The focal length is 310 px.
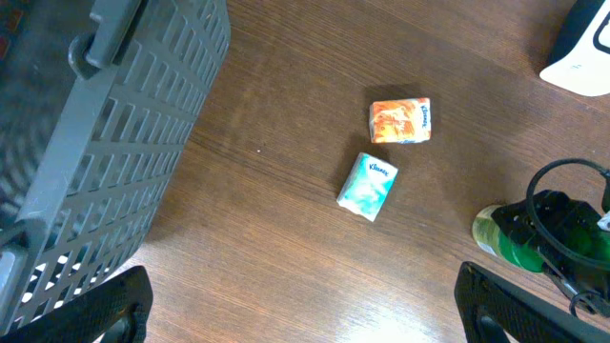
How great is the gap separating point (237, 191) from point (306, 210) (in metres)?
0.096

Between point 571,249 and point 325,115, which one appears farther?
point 325,115

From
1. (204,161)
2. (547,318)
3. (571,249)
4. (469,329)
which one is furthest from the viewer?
(204,161)

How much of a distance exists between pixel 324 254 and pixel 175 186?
0.729 ft

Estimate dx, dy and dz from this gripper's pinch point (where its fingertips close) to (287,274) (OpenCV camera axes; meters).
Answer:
(-0.025, 0.107, 0.329)

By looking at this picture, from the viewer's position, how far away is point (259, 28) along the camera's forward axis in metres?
0.413

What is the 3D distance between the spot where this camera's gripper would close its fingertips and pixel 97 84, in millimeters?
158

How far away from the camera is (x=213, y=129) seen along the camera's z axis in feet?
1.363

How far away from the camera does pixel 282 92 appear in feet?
1.367

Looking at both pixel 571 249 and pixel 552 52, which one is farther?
pixel 552 52

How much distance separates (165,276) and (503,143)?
502mm

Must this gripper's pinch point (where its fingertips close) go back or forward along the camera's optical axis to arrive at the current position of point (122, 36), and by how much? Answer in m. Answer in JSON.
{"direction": "forward", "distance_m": 0.067}

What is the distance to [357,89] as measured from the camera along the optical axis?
420mm

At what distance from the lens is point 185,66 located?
0.916 ft

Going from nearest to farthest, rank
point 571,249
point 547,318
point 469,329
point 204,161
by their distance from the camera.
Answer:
point 547,318 → point 469,329 → point 571,249 → point 204,161

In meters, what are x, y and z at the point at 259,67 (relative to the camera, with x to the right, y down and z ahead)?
(-0.062, -0.142, 0.415)

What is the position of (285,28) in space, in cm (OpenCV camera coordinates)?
(-2.8, -19.4, 41.4)

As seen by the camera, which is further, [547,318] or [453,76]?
[453,76]

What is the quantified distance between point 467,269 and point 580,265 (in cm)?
27.2

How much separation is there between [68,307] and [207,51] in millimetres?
304

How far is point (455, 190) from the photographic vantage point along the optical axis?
16.82 inches

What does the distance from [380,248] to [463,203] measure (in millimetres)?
131

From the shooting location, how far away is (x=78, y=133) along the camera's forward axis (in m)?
0.169

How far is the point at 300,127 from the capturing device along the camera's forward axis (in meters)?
0.419

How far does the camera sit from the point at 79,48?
0.518ft

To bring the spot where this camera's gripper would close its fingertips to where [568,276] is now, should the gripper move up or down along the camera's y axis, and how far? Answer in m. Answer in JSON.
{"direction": "down", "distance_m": 0.062}

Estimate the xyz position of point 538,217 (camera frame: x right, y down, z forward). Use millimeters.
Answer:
(234, 45, 307)
